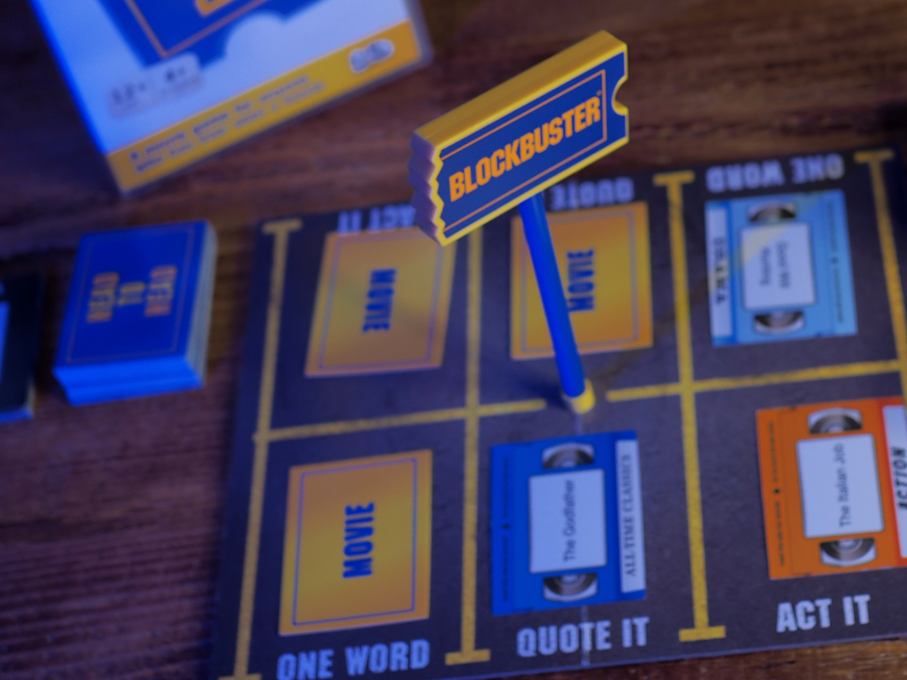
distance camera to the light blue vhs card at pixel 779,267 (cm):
75
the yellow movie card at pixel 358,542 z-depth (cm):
71
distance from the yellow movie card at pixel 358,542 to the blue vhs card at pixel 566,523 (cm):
9
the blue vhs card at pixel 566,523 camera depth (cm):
71
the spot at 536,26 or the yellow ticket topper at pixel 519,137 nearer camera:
yellow ticket topper at pixel 519,137
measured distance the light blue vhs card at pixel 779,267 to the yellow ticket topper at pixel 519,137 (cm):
19
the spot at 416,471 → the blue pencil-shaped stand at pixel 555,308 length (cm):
11
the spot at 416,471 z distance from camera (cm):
73
